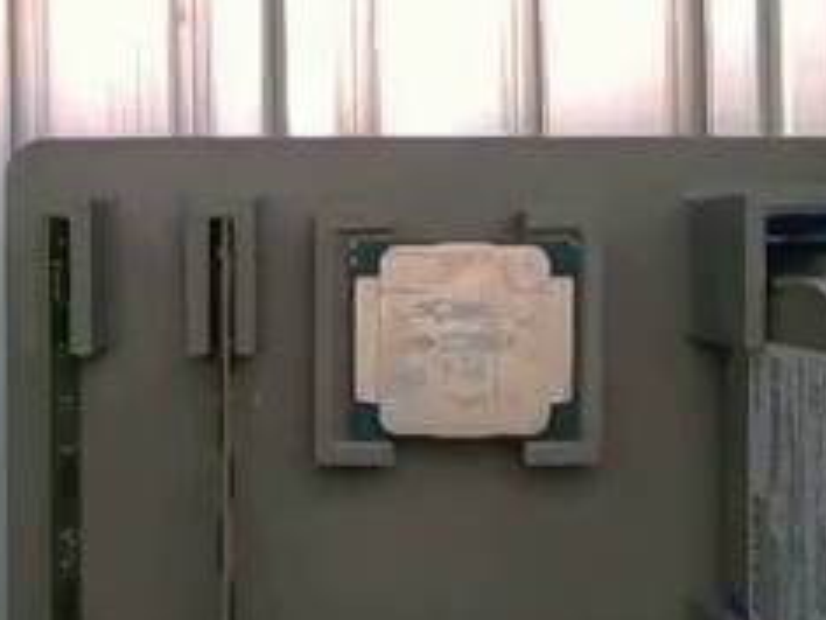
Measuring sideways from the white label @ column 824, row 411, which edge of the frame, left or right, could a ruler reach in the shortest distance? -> right
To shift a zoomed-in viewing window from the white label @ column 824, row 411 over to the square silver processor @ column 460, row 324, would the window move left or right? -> left
